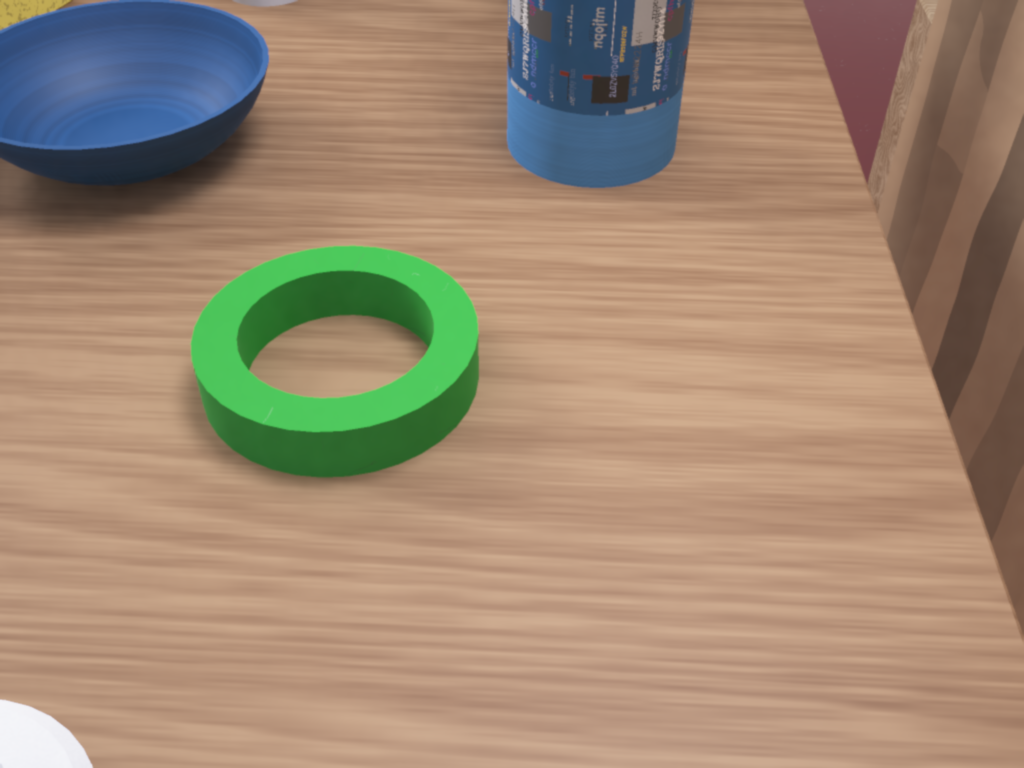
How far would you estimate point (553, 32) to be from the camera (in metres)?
0.496

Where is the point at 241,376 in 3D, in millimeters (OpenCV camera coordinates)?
(-100, -3, 407)

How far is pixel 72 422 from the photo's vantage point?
0.422m

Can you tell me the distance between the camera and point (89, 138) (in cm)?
56.6

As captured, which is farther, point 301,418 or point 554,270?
point 554,270

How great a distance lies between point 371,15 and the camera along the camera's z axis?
683 millimetres

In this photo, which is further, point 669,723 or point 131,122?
point 131,122

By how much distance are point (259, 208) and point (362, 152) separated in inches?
2.67

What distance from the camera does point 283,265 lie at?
456 mm

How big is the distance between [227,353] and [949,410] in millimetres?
493

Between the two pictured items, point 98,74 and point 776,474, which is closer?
point 776,474

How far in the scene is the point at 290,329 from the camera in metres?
0.464

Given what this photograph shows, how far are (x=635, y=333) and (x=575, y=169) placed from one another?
0.114 m

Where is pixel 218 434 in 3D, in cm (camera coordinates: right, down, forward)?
(-11.1, 1.9, 41.7)

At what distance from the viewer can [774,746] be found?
327 millimetres

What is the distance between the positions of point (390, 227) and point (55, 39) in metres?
0.224

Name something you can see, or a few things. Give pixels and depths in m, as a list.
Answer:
- bowl (125, 88): 0.596 m

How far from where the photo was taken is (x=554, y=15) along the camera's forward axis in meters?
0.490
